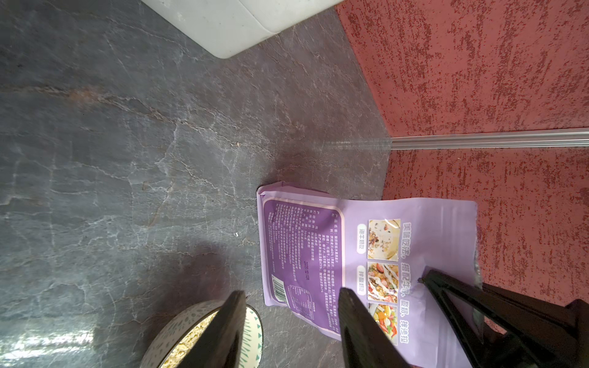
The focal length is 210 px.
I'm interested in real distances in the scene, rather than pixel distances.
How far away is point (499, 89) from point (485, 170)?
24.1 cm

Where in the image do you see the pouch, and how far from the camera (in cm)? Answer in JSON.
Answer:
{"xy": [302, 242], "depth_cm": 23.4}

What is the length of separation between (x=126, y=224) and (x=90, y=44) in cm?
12.6

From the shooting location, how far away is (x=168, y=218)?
0.194 m

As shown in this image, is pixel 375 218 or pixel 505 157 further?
pixel 505 157

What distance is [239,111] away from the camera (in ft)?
0.804

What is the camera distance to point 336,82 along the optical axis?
1.368ft

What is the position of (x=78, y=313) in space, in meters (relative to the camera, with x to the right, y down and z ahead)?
(-0.156, 0.090, 0.151)

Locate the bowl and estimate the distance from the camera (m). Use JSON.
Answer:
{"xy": [178, 327], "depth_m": 0.161}

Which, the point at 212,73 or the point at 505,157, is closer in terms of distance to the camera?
the point at 212,73

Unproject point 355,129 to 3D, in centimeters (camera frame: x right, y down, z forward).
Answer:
(15.3, -12.0, 50.0)

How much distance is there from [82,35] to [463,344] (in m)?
0.354

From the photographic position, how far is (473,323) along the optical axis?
0.558 ft

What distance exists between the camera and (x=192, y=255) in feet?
0.704

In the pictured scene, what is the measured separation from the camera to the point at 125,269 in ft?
0.562

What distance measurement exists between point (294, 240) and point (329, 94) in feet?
0.928

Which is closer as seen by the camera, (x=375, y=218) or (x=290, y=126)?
(x=375, y=218)

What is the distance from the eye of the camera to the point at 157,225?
18.7 centimetres

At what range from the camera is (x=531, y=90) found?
18.11 inches
